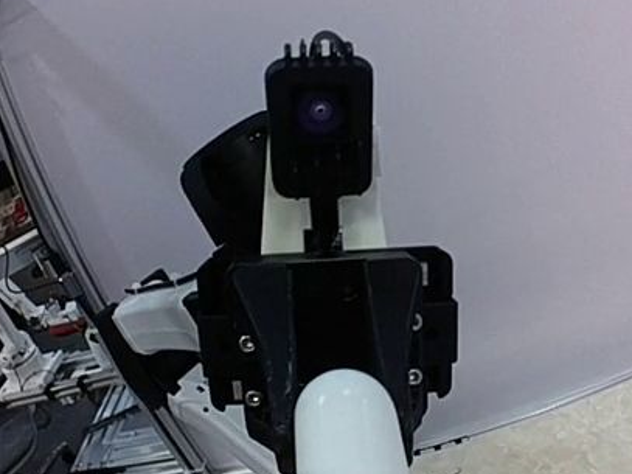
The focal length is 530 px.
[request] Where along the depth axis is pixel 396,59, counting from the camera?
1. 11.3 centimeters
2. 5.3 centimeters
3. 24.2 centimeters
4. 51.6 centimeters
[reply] 4
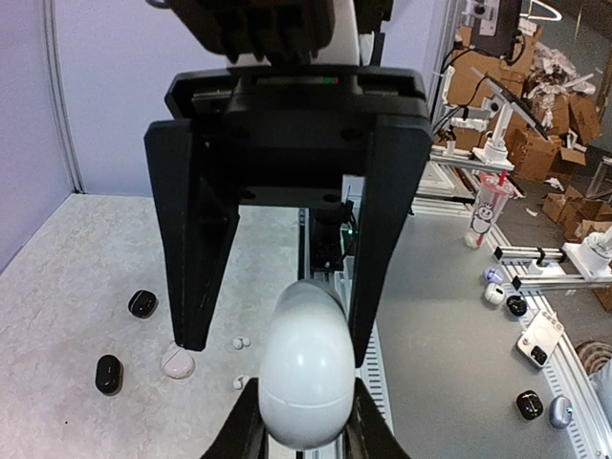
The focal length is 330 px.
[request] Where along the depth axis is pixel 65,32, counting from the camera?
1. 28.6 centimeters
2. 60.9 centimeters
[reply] 2
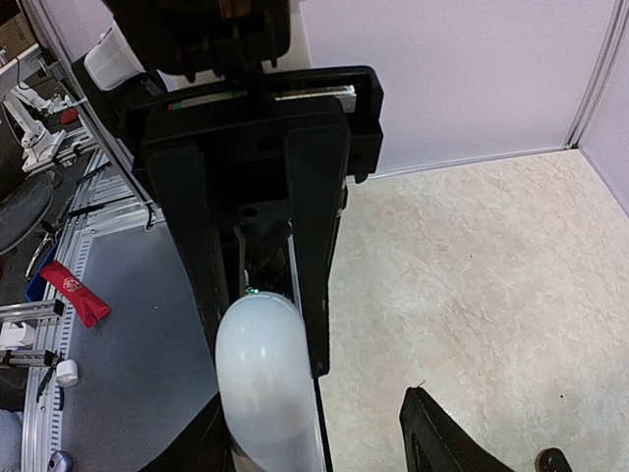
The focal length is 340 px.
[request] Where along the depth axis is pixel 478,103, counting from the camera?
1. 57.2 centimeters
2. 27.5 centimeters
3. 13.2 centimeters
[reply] 1
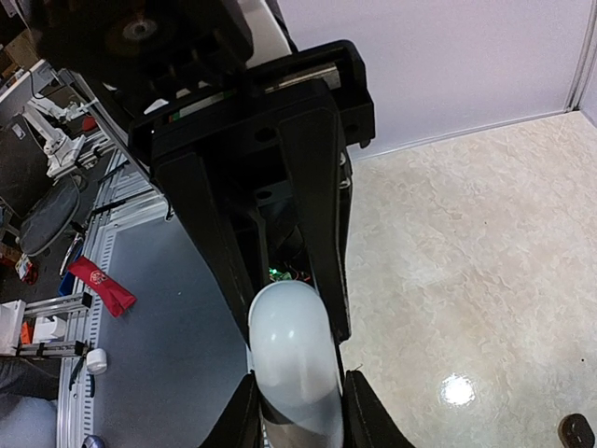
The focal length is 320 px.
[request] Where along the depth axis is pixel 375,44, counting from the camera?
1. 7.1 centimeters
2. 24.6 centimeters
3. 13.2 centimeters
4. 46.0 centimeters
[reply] 4
